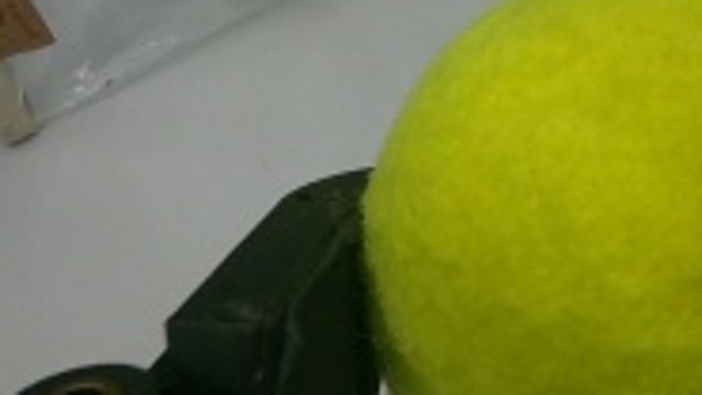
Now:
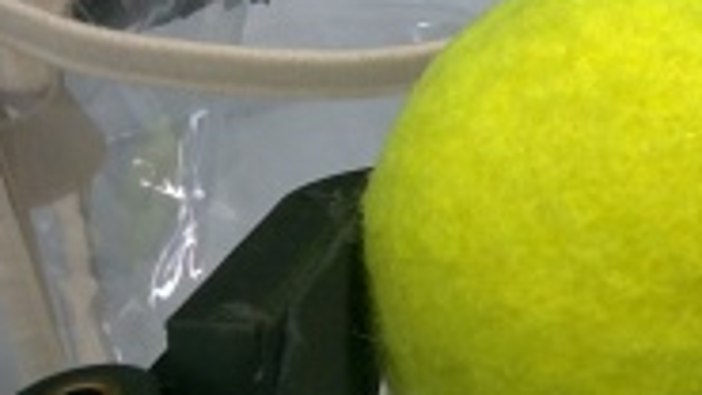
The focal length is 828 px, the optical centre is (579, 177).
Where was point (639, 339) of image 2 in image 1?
moved
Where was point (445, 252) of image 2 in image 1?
moved
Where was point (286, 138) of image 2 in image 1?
out of view
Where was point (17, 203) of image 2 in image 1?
out of view
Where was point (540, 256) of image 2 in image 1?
moved
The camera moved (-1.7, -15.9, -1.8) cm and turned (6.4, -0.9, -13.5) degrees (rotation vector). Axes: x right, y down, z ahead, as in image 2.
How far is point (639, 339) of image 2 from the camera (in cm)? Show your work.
In image 1: it moved, so can't triangulate
Estimated depth ≈ 7.1 cm
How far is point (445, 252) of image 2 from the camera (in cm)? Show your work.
In image 1: it moved, so can't triangulate
Estimated depth ≈ 7.7 cm
